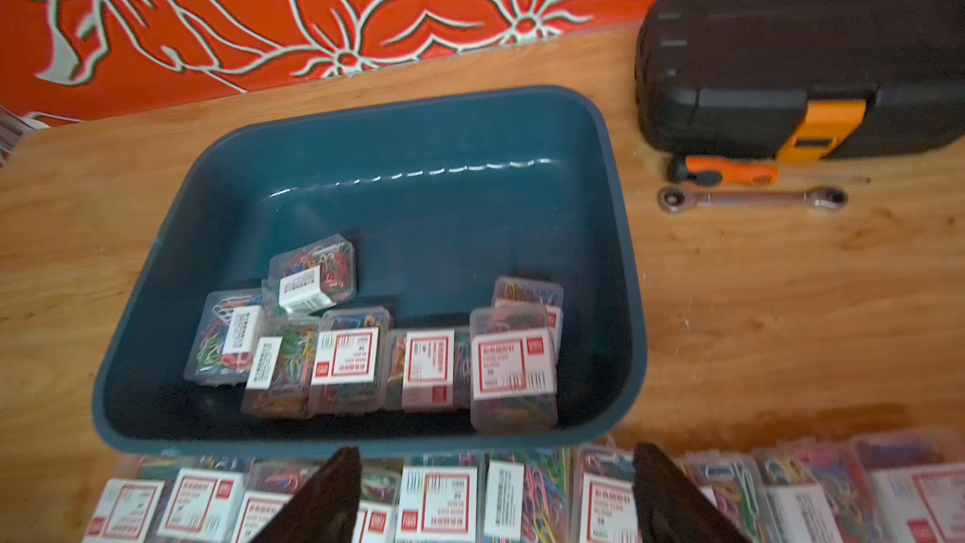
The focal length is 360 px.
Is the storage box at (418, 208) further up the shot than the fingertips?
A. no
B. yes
B. yes
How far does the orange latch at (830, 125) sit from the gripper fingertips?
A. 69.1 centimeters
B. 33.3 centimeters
B. 33.3 centimeters
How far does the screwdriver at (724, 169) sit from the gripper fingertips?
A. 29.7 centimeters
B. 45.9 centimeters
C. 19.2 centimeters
A. 29.7 centimeters
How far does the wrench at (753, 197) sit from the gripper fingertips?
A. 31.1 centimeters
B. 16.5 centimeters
A. 31.1 centimeters
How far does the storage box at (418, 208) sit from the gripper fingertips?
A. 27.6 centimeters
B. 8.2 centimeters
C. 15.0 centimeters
A. 27.6 centimeters
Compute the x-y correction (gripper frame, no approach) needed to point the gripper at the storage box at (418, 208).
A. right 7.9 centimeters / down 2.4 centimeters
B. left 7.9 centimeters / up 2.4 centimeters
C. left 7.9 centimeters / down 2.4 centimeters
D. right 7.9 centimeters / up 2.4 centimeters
C. left 7.9 centimeters / down 2.4 centimeters
